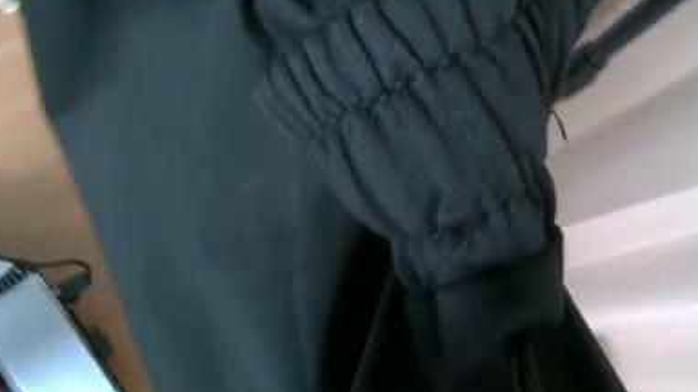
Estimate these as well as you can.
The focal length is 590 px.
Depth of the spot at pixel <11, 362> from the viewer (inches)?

32.5 inches

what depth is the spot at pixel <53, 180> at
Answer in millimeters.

1139 millimeters

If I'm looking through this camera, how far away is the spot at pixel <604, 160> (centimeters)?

87.4 centimeters

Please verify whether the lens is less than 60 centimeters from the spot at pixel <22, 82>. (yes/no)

no

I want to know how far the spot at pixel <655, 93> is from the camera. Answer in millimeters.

731 millimeters

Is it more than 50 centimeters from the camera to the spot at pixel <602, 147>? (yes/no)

yes

